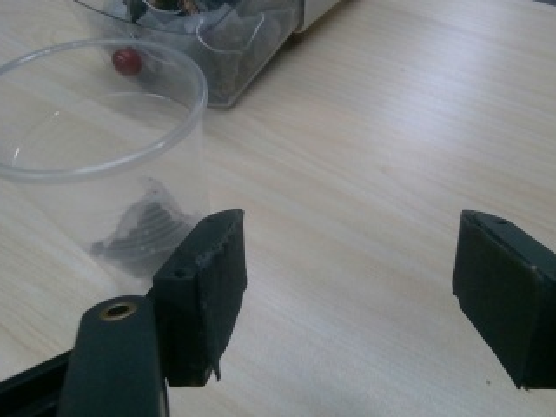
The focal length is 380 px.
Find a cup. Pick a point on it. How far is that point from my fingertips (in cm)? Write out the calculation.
Where the fingertips would meet: at (345, 230), depth ≈ 11.2 cm
Cup: at (77, 122), depth ≈ 13.8 cm
Ahead = object depth − fingertip depth = 13.8 − 11.2 = 2.6 cm
Right of the fingertips ≈ -9.7 cm
Down from the fingertips ≈ -3.8 cm
Total distance = √(ahead² + right² + down²) = √(2.6² + (-9.7)² + (-3.8)²) = 10.7 cm
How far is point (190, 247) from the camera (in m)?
0.08
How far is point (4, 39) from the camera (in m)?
0.30
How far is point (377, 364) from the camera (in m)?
0.17
